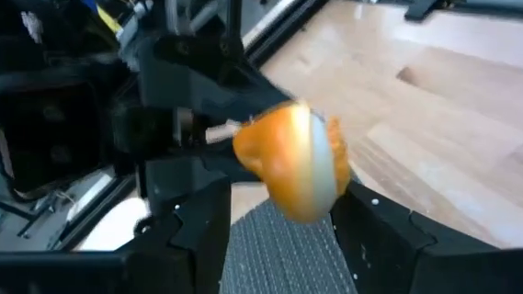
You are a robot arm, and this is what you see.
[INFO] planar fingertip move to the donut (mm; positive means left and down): (-2, -19)
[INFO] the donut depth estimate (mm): 78
